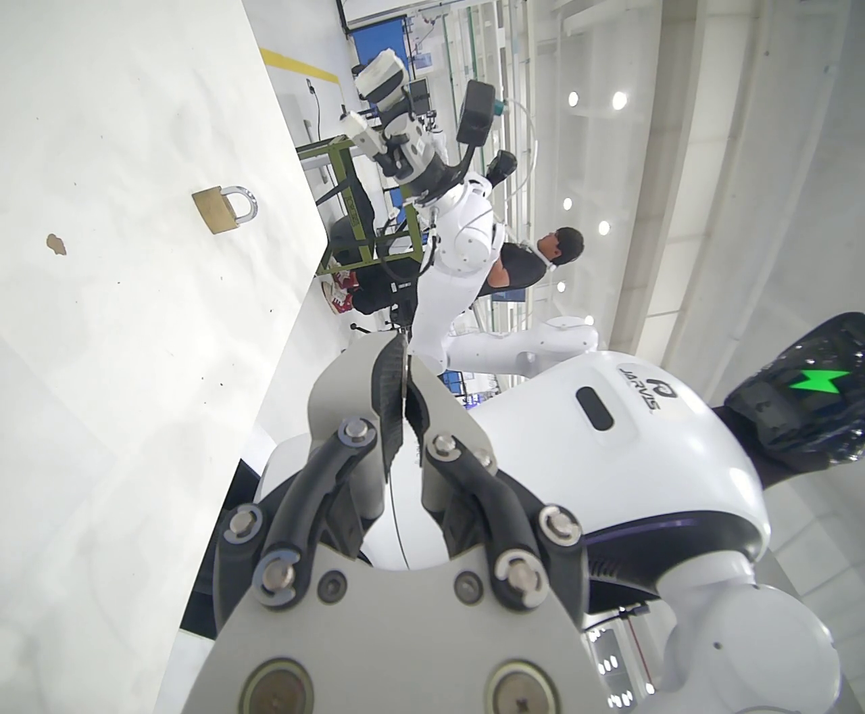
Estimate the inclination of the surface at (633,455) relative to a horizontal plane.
74°
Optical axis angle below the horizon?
3°
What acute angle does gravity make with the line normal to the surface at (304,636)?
80°
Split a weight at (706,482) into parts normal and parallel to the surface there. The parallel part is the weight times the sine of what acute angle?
83°
